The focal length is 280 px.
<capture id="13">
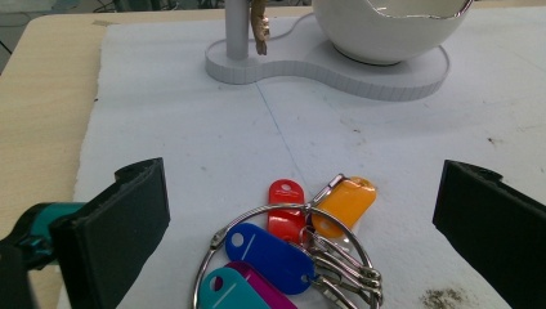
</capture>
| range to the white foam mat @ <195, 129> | 21 cm |
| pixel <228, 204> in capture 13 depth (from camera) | 17 cm |
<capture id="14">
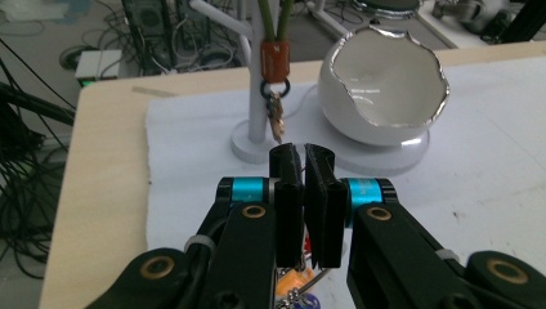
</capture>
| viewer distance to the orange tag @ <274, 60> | 22 cm |
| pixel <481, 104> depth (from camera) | 43 cm |
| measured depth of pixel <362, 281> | 7 cm |
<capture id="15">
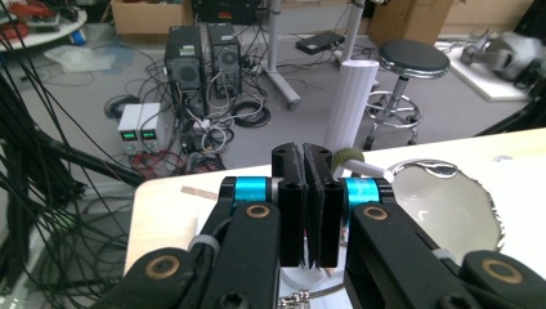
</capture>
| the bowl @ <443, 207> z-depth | 34 cm |
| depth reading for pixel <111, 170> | 108 cm |
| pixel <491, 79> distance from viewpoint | 201 cm |
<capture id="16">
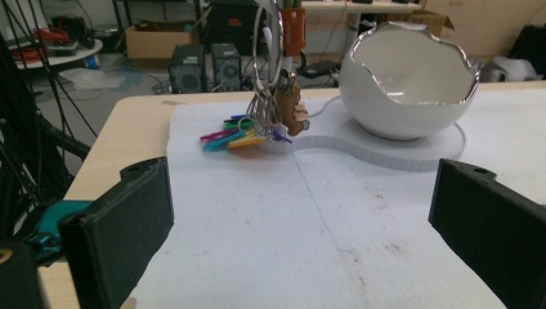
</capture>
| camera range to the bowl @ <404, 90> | 35 cm |
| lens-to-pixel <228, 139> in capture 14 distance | 33 cm |
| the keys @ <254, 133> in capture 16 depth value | 29 cm |
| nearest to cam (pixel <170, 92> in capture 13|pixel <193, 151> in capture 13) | Pixel <193, 151> in capture 13 |
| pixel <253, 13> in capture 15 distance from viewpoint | 246 cm |
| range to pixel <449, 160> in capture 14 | 35 cm |
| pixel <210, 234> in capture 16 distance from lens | 21 cm |
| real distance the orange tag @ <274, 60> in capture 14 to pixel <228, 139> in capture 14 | 14 cm |
